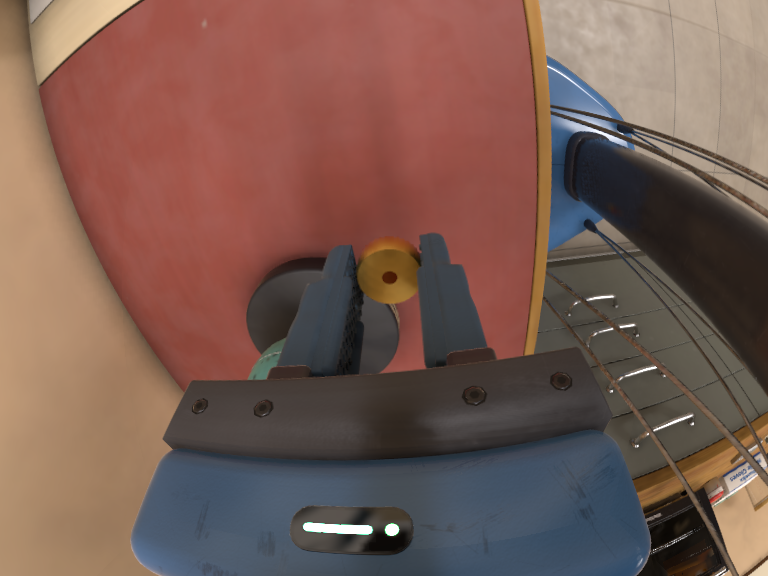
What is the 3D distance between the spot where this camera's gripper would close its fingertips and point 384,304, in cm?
10.8

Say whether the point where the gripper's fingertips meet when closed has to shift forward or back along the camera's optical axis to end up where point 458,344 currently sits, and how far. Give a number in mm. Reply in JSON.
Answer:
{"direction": "back", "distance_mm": 69}

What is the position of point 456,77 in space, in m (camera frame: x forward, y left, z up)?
(0.182, -0.047, 0.136)

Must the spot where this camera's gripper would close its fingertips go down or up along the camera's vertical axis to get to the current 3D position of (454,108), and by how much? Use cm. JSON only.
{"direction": "up", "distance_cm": 10.8}

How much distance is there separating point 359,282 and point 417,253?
28mm

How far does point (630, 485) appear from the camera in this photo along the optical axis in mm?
36

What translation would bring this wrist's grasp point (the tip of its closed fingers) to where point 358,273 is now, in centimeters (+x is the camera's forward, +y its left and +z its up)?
(-0.9, 1.4, -0.4)

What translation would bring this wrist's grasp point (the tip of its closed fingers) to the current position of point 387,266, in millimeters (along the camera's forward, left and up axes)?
(-11, 1, -1)

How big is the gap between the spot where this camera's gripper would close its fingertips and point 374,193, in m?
0.10

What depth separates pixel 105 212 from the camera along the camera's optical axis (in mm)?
237

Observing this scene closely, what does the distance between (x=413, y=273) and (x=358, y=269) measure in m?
0.02

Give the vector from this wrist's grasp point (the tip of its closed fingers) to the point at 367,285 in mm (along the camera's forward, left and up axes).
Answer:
(-6, 10, -9)

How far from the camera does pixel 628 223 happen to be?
486mm

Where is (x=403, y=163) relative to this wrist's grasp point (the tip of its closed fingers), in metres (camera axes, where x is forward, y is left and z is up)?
(0.065, -0.011, 0.075)

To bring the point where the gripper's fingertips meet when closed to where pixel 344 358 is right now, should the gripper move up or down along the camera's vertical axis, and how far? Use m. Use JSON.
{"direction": "down", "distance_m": 0.034}

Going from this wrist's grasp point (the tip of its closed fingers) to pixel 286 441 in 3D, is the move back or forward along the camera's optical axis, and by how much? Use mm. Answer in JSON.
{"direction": "back", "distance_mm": 96}

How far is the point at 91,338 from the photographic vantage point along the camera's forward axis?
24.9 centimetres

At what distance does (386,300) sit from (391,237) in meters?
0.03

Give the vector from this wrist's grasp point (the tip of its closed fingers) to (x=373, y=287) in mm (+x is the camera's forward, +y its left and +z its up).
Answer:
(-5, 7, -10)

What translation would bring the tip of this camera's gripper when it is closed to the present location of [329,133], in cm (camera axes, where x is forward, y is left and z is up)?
(5.4, 4.0, 9.4)
